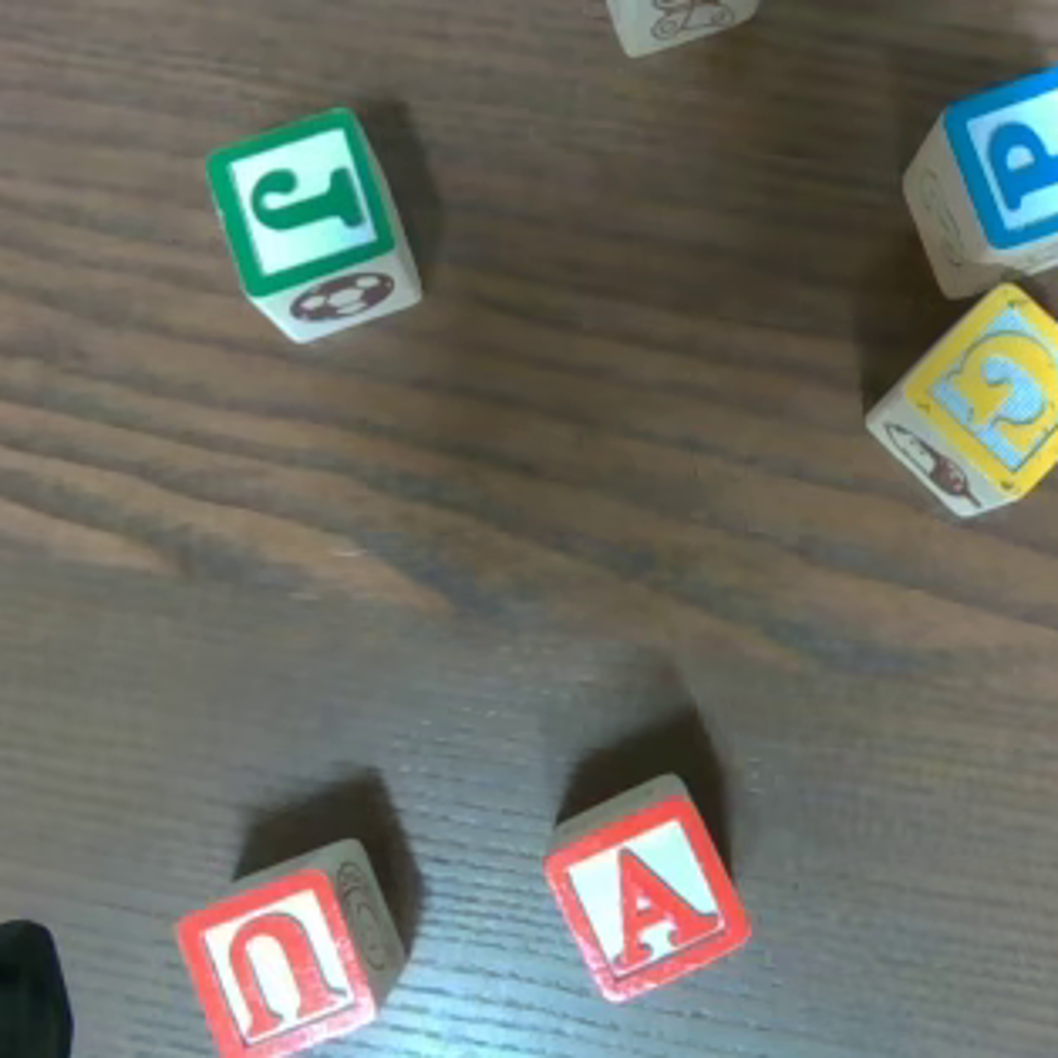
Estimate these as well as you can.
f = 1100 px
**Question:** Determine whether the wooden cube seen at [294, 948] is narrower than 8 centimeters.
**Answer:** yes

